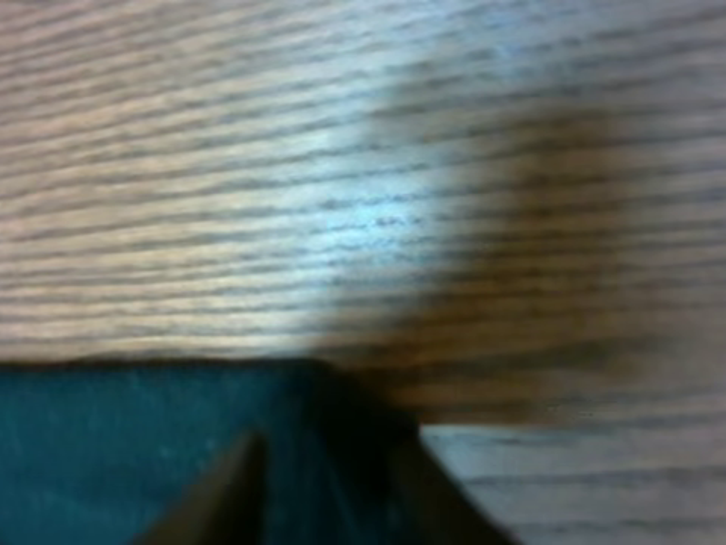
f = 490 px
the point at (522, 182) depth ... 9 cm.
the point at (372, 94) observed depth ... 9 cm.
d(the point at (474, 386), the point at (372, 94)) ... 6 cm.
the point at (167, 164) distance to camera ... 10 cm.
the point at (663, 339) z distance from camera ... 9 cm.
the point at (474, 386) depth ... 10 cm.
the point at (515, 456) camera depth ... 10 cm.
